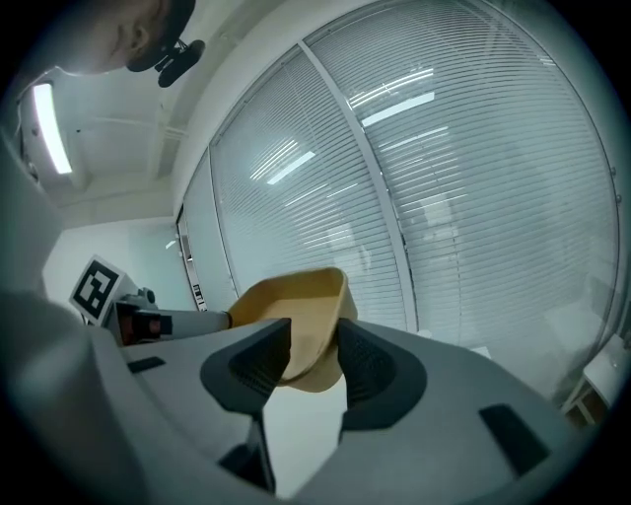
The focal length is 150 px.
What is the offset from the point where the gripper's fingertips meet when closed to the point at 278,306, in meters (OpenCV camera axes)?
(-0.039, 0.015, 0.066)

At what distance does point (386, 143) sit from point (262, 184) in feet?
2.004

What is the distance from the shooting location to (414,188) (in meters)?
0.385

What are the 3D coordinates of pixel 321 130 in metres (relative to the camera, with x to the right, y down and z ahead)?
(0.023, -0.484, 0.509)

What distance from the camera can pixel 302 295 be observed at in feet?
0.536

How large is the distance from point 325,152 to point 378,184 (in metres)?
0.261

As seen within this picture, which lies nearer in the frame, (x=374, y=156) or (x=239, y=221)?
(x=374, y=156)

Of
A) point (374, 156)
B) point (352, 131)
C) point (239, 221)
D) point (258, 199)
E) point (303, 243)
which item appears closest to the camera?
point (374, 156)

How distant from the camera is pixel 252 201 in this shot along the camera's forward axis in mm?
789

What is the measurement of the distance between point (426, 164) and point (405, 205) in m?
0.145

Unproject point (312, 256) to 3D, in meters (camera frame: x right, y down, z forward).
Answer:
(-0.017, 0.030, 0.637)

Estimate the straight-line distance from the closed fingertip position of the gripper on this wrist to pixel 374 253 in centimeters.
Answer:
44.2

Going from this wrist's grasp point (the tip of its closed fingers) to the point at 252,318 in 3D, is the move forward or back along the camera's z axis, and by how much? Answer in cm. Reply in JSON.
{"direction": "forward", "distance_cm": 5.6}

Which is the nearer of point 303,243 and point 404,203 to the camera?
point 404,203

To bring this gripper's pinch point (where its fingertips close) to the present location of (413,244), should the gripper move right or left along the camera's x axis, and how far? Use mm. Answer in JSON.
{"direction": "right", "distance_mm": 311}

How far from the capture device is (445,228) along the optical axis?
1.169ft

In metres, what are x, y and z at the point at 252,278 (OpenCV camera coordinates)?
(-0.401, 0.181, 0.895)

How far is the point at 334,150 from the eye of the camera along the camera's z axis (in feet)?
1.641

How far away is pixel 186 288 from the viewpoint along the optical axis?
210.9 centimetres

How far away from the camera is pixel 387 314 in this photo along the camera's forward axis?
19.40 inches

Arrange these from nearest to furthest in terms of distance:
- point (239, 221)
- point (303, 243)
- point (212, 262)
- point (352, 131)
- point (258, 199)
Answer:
1. point (352, 131)
2. point (303, 243)
3. point (258, 199)
4. point (239, 221)
5. point (212, 262)

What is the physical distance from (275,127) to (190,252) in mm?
1853

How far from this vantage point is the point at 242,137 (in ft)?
2.546

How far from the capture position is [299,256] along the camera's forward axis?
26.49 inches

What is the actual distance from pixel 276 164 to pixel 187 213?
5.524 ft

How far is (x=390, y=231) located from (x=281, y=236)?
19.33 inches
